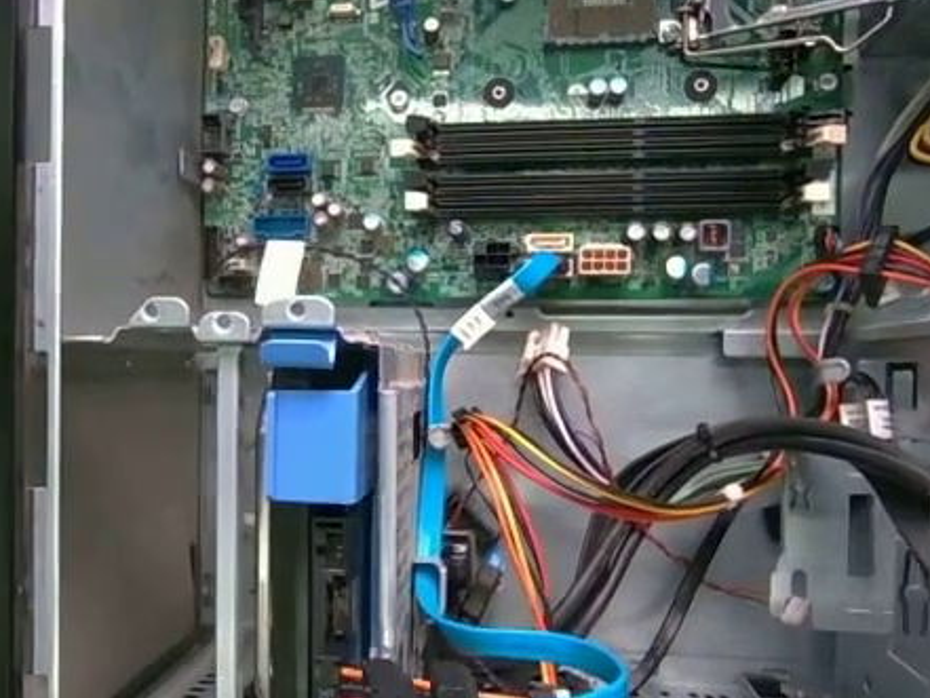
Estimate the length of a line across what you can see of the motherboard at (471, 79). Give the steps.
Physical span ≈ 24.4 cm
Edge pixels: (207, 79), (848, 79)
Apparent span = 848 - 207 = 641 px
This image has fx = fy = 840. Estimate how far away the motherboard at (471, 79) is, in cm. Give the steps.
Depth = focal length × physical span / apparent span = 840 × 24.4 / 641 = 32.0 cm
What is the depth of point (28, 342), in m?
0.194
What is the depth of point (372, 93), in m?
0.331
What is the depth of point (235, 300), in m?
0.345
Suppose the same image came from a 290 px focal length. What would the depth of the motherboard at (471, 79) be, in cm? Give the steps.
Depth = focal length × physical span / apparent span = 290 × 24.4 / 641 = 11.0 cm
